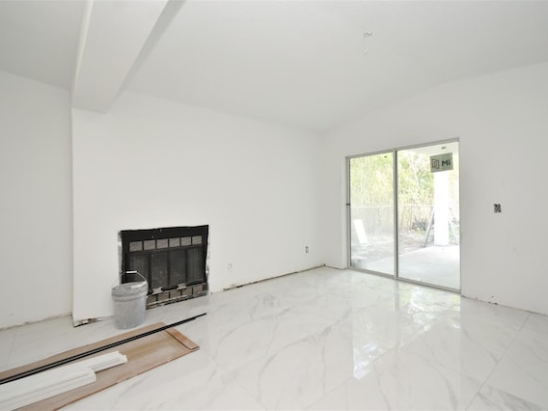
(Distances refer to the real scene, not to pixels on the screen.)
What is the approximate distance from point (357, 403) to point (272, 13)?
3.11 m

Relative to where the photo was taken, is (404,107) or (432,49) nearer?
(432,49)

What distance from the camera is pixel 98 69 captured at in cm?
241

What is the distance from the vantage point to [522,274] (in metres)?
3.28

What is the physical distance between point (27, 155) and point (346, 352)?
3921 millimetres

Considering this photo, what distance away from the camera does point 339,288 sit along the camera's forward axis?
4206 millimetres

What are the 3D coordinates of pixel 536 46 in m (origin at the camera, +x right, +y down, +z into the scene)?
(2.69, -1.62, 2.79)

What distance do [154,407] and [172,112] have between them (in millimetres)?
3318

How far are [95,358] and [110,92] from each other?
7.99 ft

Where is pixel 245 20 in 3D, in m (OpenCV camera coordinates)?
(-0.25, -1.66, 2.54)

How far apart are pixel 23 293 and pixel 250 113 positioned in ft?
11.9

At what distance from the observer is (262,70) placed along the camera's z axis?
11.1ft

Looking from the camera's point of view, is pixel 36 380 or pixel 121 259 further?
pixel 121 259

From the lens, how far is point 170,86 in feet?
11.6

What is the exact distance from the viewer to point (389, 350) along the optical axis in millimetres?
2456

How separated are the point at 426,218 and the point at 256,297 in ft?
9.41

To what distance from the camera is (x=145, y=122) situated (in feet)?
12.0

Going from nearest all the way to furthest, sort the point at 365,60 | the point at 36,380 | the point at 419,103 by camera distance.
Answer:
the point at 36,380, the point at 365,60, the point at 419,103

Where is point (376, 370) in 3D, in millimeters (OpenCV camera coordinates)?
(805, 1293, 2174)

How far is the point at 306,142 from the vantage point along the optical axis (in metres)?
5.47

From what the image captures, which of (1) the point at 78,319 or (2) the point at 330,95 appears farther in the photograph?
(2) the point at 330,95

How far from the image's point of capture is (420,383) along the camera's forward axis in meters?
2.01

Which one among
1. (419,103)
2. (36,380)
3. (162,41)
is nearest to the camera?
(36,380)
